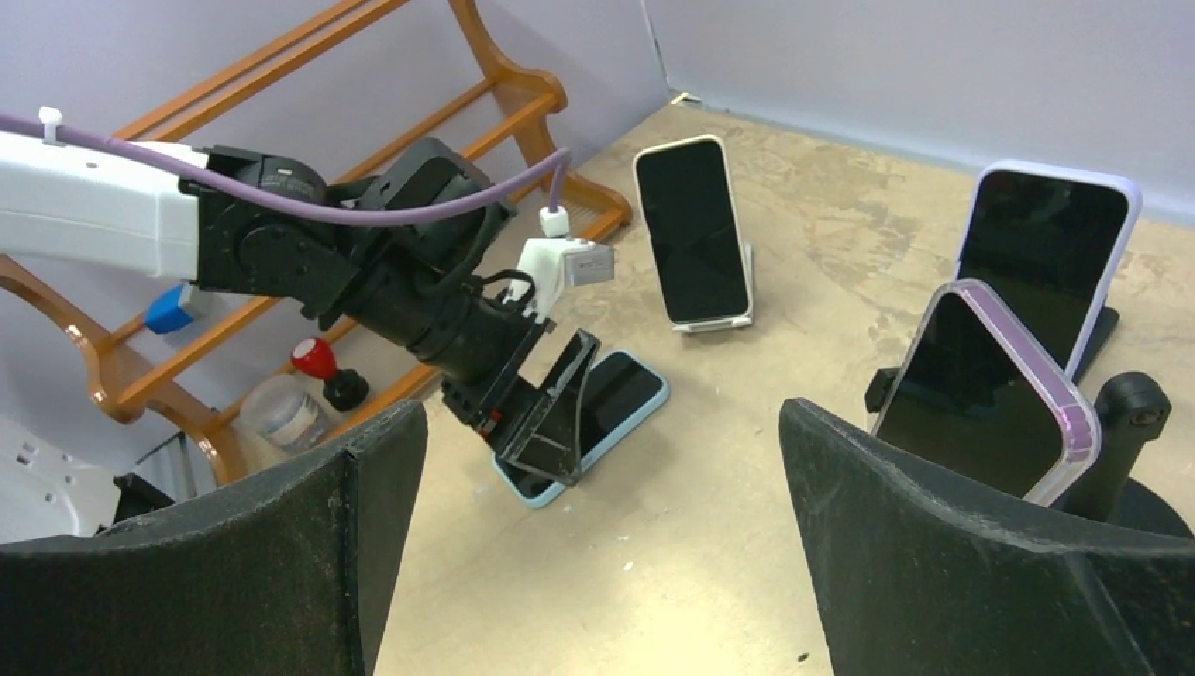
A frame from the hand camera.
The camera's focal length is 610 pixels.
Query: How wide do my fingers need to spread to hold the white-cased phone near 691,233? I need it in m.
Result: Roughly 0.072 m.
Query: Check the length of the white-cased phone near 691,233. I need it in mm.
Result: Roughly 157 mm.
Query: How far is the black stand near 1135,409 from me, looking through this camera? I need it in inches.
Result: Roughly 9.2 in.
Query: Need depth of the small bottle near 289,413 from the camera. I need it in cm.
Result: Roughly 56.8 cm.
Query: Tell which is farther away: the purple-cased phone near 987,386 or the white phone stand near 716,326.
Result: The white phone stand.
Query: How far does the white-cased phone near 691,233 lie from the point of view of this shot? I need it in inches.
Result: Roughly 19.4 in.
